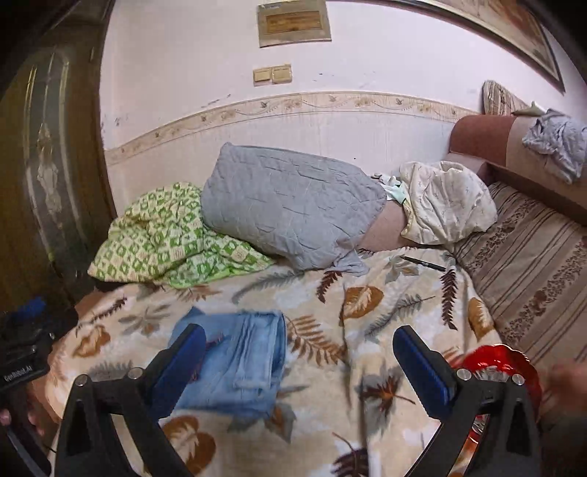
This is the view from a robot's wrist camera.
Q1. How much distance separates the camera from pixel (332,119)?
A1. 32.7 in

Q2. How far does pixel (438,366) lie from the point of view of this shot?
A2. 2.8 in

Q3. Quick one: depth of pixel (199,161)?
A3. 37.7 in

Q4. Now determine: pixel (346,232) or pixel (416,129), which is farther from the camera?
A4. Pixel (416,129)

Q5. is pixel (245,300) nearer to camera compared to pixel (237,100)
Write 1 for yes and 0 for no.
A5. 1

